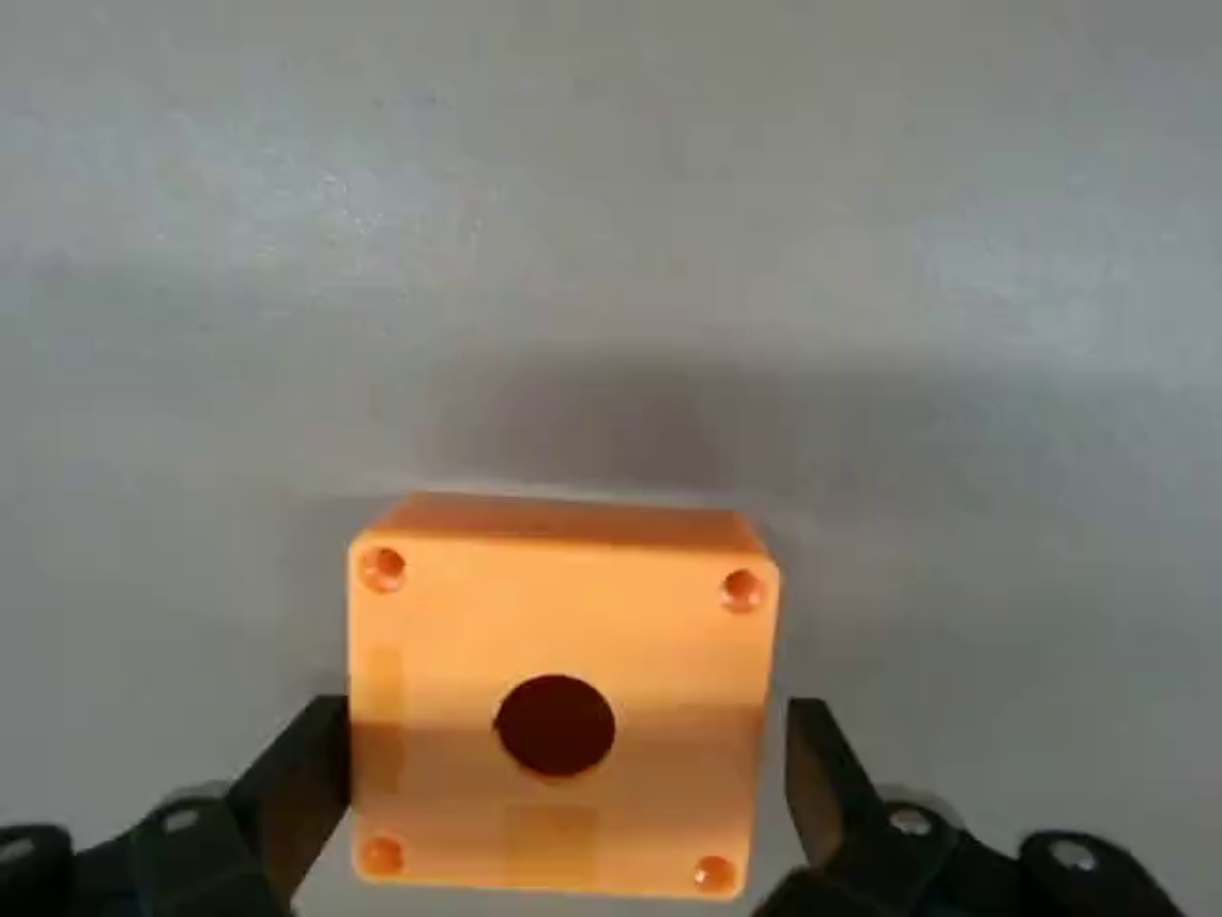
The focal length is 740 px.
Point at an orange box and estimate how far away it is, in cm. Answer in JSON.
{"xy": [556, 805], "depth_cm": 13.9}
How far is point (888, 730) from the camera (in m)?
0.17
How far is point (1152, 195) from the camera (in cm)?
15.3
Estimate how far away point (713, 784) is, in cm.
13.8
